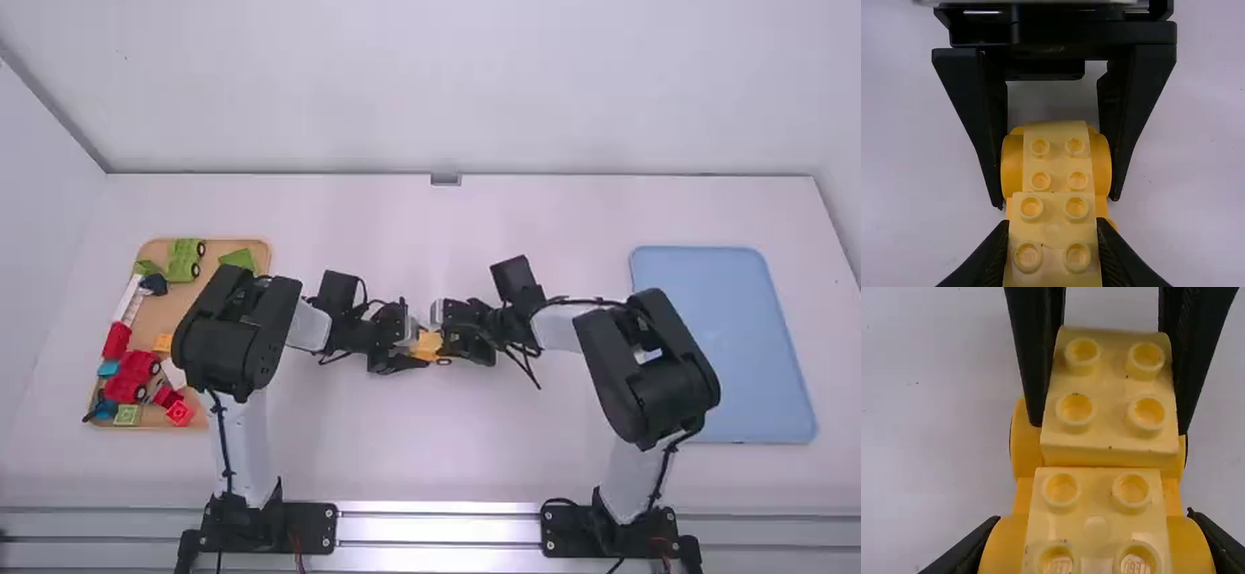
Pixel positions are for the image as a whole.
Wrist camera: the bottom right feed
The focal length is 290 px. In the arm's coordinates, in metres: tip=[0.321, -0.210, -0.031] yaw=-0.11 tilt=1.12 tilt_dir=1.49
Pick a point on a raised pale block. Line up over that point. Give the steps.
Raised pale block: pixel (1109, 393)
Where the gripper would land: (1096, 530)
Gap right in the picture: about 0.007 m
Gap up in the picture: about 0.020 m
Picture right, in the arm's axes = (cos(yaw), sin(yaw)) = (cos(-0.11), sin(-0.11)) = (0.994, -0.110)
Picture up, in the arm's axes = (-sin(yaw), cos(yaw)) = (0.110, 0.994)
Move = gap right * picture right + gap up * picture up = 0.007 * (0.994, -0.110) + 0.020 * (0.110, 0.994) = (0.009, 0.019) m
New position = tip + move = (0.321, -0.210) + (0.009, 0.019) = (0.330, -0.191) m
Length of the move = sqrt(0.009^2 + 0.019^2) = 0.021 m
Lined up before the move (within 0.02 m)? 0.021 >= 0.02, so no
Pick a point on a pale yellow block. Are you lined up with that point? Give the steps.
Pale yellow block: pixel (1097, 524)
Where the gripper would land: (1096, 530)
Gap right in the picture: about 0.003 m
Gap up in the picture: about -0.009 m (measured in the arm's xy plane; from this camera angle, the point appears above the landing spot)
Picture right, in the arm's axes = (cos(yaw), sin(yaw)) = (cos(-0.11), sin(-0.11)) = (0.994, -0.110)
Picture up, in the arm's axes = (-sin(yaw), cos(yaw)) = (0.110, 0.994)
Move = gap right * picture right + gap up * picture up = 0.003 * (0.994, -0.110) + (-0.009) * (0.110, 0.994) = (0.002, -0.009) m
New position = tip + move = (0.321, -0.210) + (0.002, -0.009) = (0.323, -0.219) m
Length of the move = sqrt(0.002^2 + (-0.009)^2) = 0.009 m
Lined up (within 0.02 m)? 0.009 < 0.02, so yes
